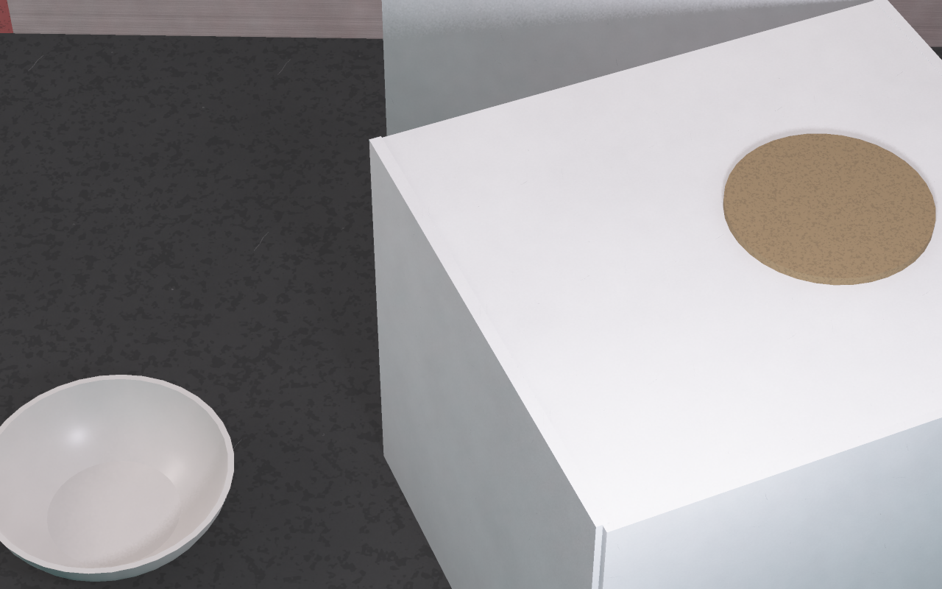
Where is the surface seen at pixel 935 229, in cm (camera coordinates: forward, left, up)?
(88.5, -19.4, 2.7)

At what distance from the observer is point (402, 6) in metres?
1.10

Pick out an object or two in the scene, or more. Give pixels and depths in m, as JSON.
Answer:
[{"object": "bowl", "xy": [111, 476], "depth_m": 1.063}]

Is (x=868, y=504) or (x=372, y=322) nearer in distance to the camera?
(x=868, y=504)

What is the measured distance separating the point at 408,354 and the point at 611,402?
17.3cm

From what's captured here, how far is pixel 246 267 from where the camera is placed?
46.14 inches

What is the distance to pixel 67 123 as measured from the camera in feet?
4.12

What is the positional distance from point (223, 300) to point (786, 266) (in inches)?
15.47

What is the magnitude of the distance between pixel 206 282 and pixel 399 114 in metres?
0.14

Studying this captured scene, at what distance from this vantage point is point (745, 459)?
2.617ft

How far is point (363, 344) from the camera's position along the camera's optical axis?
3.711 feet

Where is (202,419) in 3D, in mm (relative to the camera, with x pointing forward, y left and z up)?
(1054, 134, -62)

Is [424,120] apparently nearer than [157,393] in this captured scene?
No

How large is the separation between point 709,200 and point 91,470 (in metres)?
0.36

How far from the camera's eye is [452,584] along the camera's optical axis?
3.329ft

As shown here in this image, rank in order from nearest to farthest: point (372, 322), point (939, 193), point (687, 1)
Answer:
1. point (939, 193)
2. point (687, 1)
3. point (372, 322)

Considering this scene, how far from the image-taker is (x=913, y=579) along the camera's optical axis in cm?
89.0

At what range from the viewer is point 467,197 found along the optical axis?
2.947 ft
